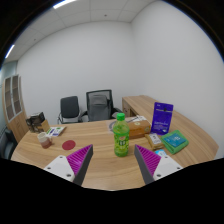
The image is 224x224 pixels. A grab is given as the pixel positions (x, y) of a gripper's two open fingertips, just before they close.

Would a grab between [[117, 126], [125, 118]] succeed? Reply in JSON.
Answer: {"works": true}

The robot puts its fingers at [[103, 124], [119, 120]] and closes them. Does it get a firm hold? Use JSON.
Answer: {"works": false, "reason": "finger_hits_object"}

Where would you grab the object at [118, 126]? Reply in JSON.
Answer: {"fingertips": [[113, 124], [128, 119]]}

